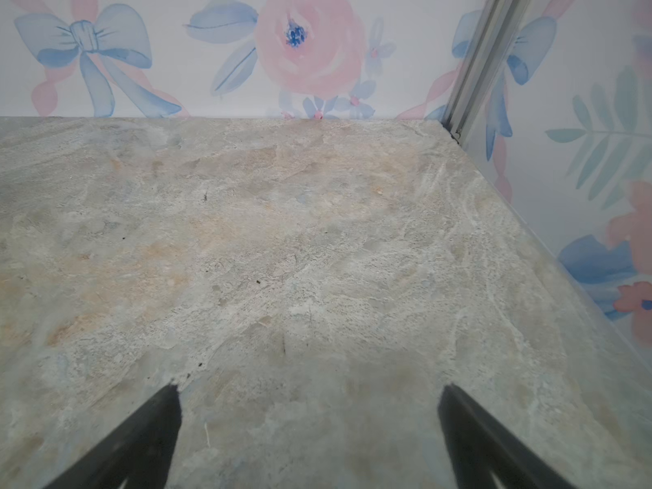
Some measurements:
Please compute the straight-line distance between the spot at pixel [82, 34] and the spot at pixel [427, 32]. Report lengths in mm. I'd say 418 mm.
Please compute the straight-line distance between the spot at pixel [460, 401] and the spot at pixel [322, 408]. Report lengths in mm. I'd say 95 mm.
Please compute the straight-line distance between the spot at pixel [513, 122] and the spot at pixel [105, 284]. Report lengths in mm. I'd say 463 mm.
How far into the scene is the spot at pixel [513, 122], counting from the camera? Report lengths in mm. It's roughly 355 mm from the lens.
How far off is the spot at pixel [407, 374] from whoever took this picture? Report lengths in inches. The depth is 6.8 in.
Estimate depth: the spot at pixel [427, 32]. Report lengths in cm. Somewhere near 36.3 cm.
